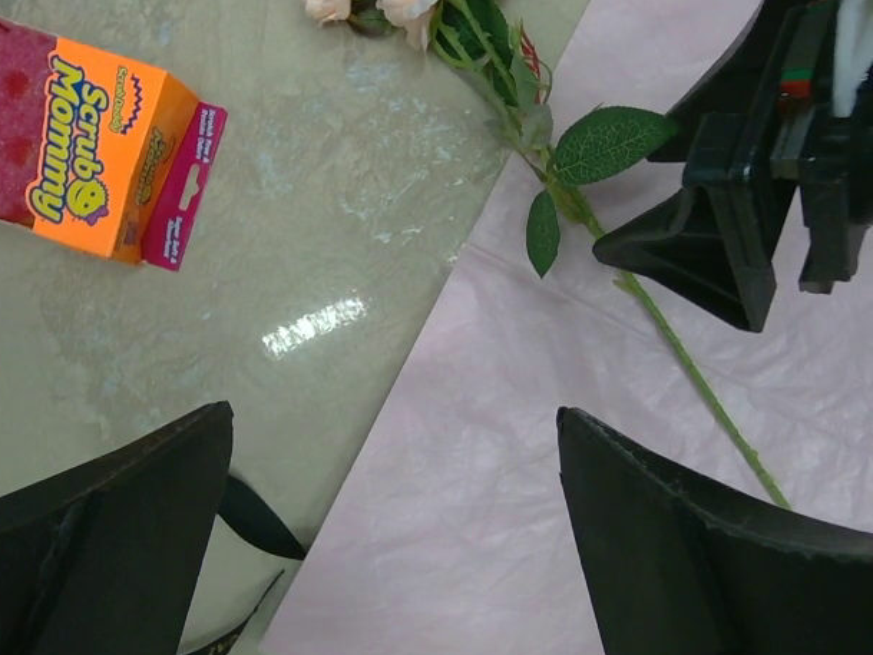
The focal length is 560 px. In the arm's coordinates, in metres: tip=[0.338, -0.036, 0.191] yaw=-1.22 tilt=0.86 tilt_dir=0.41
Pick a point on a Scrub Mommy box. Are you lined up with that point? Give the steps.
Scrub Mommy box: at (78, 162)
Spot straight below the gripper: (427, 372)
Offset right in the picture ≈ -0.181 m
Offset up in the picture ≈ 0.111 m
Picture right, in the arm's axes = (cos(yaw), sin(yaw)) = (cos(-1.22), sin(-1.22)) = (0.344, -0.939)
Picture up, in the arm's axes = (-sin(yaw), cos(yaw)) = (0.939, 0.344)
Move = offset right × picture right + offset up × picture up = -0.181 × (0.344, -0.939) + 0.111 × (0.939, 0.344) = (0.042, 0.208) m
New position = tip + move = (0.338, -0.036) + (0.042, 0.208) = (0.380, 0.172) m
Length of the move = √(0.042² + 0.208²) = 0.212 m
Lined up (within 0.02 m)? 0.212 ≥ 0.02, so no
